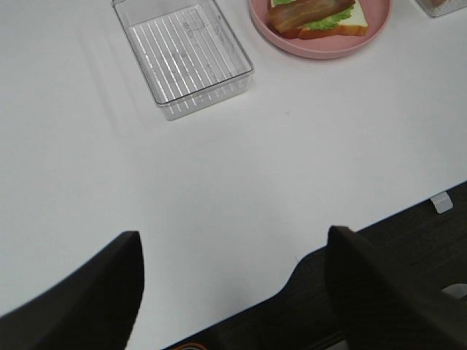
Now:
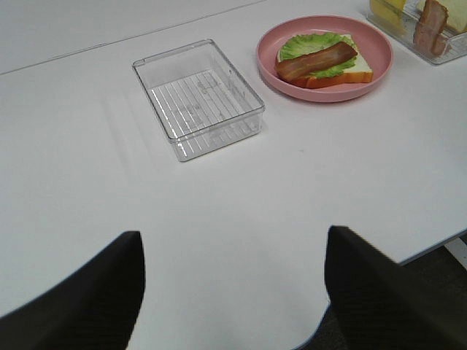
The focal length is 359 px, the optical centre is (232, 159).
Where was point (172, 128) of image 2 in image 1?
[158, 80]
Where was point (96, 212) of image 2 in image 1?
[88, 172]
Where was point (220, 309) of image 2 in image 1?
[206, 269]
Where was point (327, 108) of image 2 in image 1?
[318, 64]
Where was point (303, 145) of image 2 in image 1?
[289, 107]
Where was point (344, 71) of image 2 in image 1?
[338, 22]
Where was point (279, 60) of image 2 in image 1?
[272, 5]
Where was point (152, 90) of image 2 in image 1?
[134, 28]
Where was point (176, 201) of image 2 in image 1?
[165, 164]
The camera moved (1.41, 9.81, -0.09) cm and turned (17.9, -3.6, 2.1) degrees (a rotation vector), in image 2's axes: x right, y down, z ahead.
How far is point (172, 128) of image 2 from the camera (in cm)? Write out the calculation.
In image 1: (158, 80)
Lens distortion: small
Without the rotation = (158, 80) rotated by (-17.9, 3.6, -2.1) degrees = (182, 196)
Disparity in y = 196 - 128 = 68 px
Pixels from centre = 196 - 159 = 37 px
Depth = (focal length · move down - pixels from centre · move ahead) / disparity = (359 · 9.81 - 37 · (-0.09)) / 68 = (3521.79 - (-3.33)) / 68 = 3525.12 / 68 = 51.8 cm
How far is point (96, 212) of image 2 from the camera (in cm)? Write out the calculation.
In image 1: (88, 172)
Lens distortion: small
Without the rotation = (88, 172) rotated by (-17.9, 3.6, -2.1) degrees = (108, 293)
Disparity in y = 293 - 212 = 81 px
Pixels from centre = 293 - 159 = 134 px
Depth = (focal length · move down - pixels from centre · move ahead) / disparity = (359 · 9.81 - 134 · (-0.09)) / 81 = (3521.79 - (-12.06)) / 81 = 3533.85 / 81 = 43.6 cm
